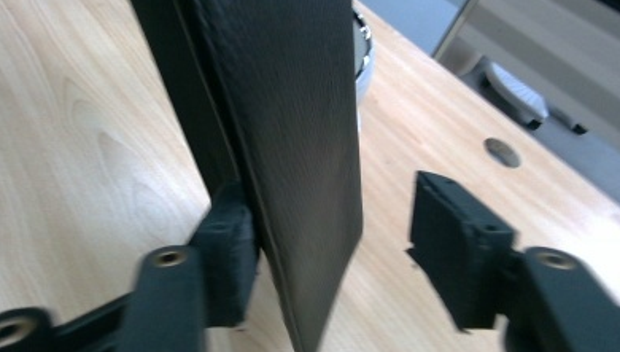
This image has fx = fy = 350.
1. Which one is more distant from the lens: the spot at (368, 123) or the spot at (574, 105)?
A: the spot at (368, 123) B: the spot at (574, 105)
B
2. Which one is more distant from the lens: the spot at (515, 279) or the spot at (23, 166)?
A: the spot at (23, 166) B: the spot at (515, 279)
A
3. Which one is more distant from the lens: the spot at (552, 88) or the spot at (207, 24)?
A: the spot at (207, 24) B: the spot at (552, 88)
B
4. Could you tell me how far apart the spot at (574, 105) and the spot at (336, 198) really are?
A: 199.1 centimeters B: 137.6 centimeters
B
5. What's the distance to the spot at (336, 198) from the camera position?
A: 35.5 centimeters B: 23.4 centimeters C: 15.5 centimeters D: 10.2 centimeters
C
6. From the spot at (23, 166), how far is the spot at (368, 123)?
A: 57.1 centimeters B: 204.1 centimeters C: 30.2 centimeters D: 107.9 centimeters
C
